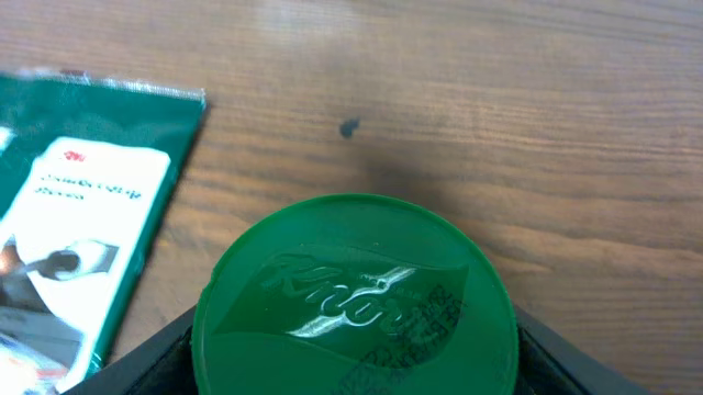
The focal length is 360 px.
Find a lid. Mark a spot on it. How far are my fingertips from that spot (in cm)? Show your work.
Where the fingertips would meet: pixel (347, 326), depth ≈ 9.5 cm
Lid: pixel (355, 305), depth ≈ 7.4 cm
Forward = object depth − fingertip depth = 7.4 − 9.5 = -2.1 cm
Right of the fingertips ≈ 0.2 cm
Down from the fingertips ≈ -1.2 cm
Distance = √(forward² + right² + down²) = √((-2.1)² + 0.2² + (-1.2)²) = 2.4 cm
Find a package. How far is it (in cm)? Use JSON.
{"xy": [96, 133], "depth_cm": 19.4}
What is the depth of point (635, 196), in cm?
21.7
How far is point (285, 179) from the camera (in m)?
0.202
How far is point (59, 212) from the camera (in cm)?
17.0
